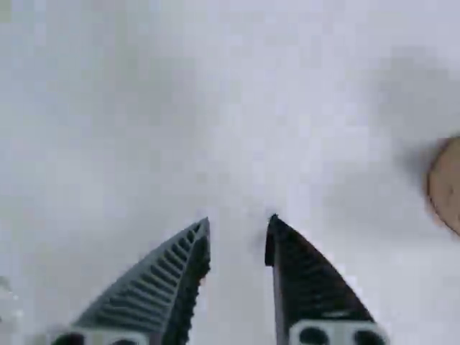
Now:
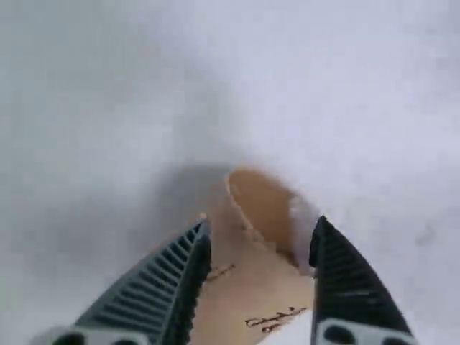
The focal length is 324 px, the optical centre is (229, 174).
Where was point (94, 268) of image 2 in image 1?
[234, 306]
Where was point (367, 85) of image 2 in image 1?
out of view
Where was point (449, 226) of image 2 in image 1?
out of view
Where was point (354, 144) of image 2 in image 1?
out of view
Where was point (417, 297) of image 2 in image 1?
out of view
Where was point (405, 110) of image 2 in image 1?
out of view
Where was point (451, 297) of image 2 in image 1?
out of view
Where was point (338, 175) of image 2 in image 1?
out of view
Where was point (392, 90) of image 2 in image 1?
out of view
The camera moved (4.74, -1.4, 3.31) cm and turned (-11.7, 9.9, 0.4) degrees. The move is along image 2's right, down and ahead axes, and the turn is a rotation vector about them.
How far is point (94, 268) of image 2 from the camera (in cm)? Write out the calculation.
Same point in image 1: (234, 306)
Lens distortion: small
Without the rotation = (234, 306) rotated by (11.7, -9.9, -0.4) degrees = (179, 235)
Shift in x = 179 - 94 = 85 px
Pixels from centre = 179 - 229 = -50 px
Depth = (focal length * move right - pixels from centre * move ahead) / shift = (324 * 4.74 - (-50) * 3.31) / 85 = (1535.76 - (-165.5)) / 85 = 1701.26 / 85 = 20.0 cm
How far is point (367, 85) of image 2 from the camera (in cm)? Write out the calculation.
Same point in image 1: out of view, so can't triangulate
Estimated depth ≈ 17.6 cm
